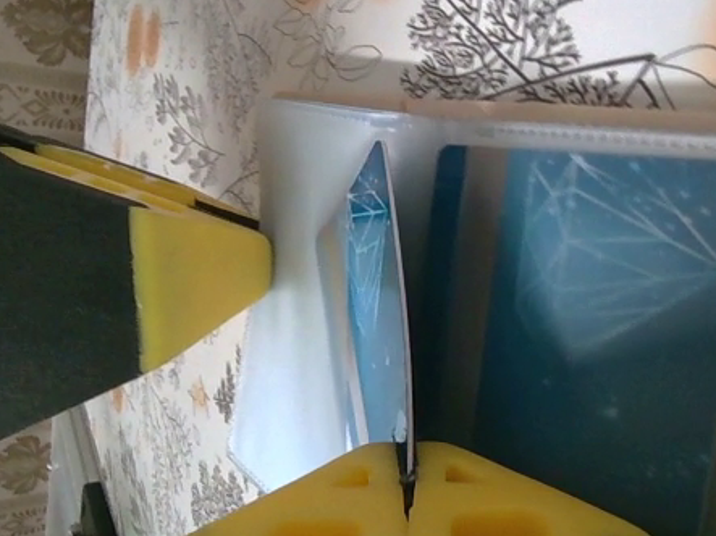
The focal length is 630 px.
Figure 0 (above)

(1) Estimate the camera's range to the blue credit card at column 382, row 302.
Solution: The depth is 4.3 in.
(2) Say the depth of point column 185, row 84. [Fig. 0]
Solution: Estimated at 10.7 in.
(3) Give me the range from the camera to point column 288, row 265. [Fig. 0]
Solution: 6.4 in.
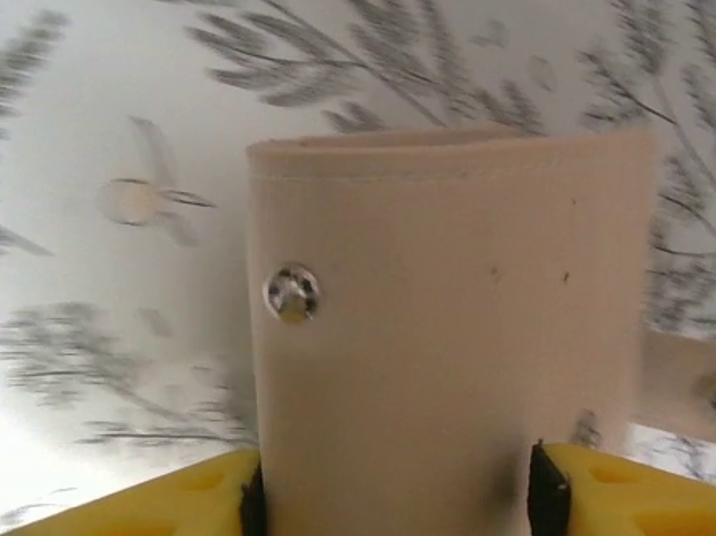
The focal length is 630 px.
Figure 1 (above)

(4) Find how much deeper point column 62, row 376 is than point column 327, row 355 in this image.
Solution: by 1.3 in
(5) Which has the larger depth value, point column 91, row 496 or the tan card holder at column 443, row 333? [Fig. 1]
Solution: It would be point column 91, row 496.
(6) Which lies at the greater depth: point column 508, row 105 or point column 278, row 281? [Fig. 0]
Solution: Point column 278, row 281 is deeper.
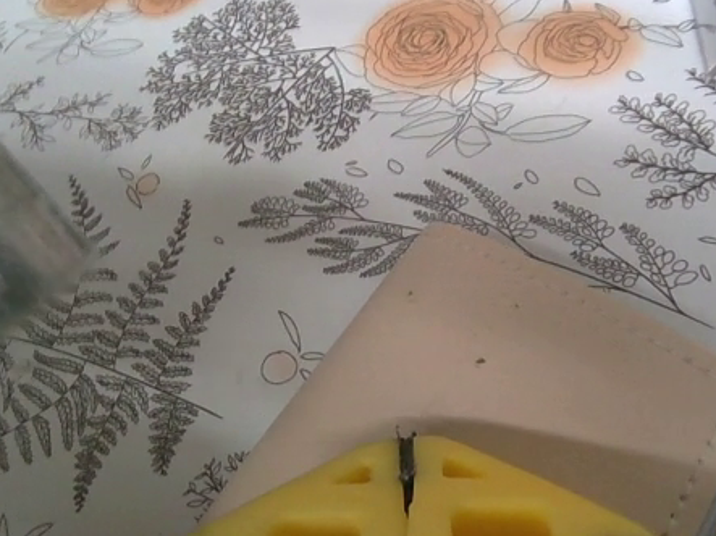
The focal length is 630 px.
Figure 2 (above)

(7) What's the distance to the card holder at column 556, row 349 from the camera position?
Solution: It's roughly 3.7 in from the lens.
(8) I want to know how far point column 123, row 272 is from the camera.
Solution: It's roughly 6.2 in from the lens.
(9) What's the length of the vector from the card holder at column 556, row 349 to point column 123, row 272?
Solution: approx 4.2 in
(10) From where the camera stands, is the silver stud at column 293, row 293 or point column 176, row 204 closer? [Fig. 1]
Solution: The silver stud at column 293, row 293 is in front.
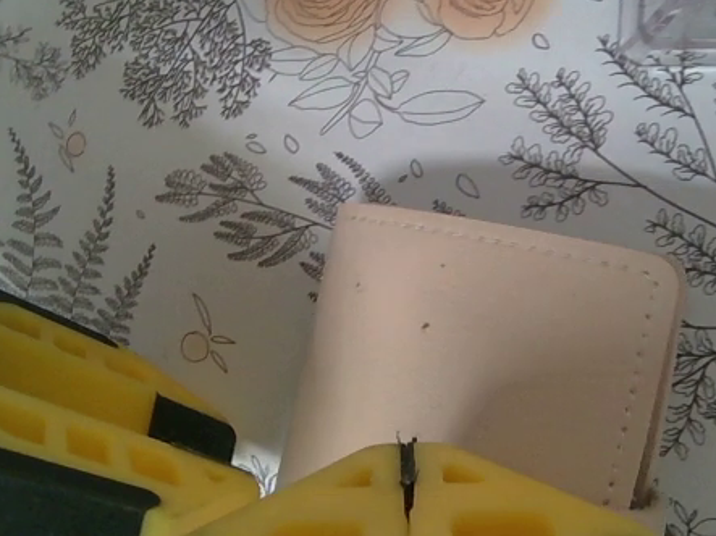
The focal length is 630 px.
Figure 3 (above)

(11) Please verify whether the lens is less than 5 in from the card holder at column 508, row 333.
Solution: Yes.
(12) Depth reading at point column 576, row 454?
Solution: 3.8 in.
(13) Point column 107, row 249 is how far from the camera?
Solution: That's 7.2 in.
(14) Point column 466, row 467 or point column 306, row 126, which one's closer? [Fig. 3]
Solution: Point column 466, row 467 is closer.
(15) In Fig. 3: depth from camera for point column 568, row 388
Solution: 3.8 in.
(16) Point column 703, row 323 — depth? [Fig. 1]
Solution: Maybe 6.2 in.
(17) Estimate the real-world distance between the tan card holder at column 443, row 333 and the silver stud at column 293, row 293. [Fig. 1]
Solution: Roughly 0.8 in.
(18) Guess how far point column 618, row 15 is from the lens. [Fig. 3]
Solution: I'd estimate 5.2 in.
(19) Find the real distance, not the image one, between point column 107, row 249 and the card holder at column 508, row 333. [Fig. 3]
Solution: Looks like 4.9 in.
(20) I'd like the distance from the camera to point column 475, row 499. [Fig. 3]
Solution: I'd estimate 2.9 in.
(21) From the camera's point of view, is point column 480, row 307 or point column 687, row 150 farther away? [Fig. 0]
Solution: That would be point column 480, row 307.
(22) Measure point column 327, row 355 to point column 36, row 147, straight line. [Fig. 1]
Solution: About 2.3 in, straight-line.
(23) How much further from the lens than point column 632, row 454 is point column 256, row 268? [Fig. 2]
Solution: Roughly 2.4 in farther from the camera.
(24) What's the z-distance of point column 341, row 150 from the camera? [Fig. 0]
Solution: Point column 341, row 150 sits about 5.5 in away.
